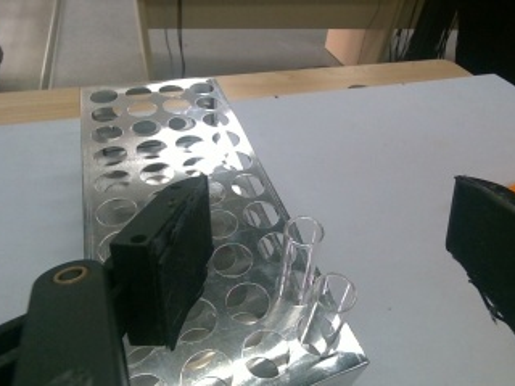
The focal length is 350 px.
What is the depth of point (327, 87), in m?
0.506
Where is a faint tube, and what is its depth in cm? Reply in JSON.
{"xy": [313, 328], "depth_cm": 14.9}
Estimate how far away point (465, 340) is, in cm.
23.3
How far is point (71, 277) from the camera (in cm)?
6.4
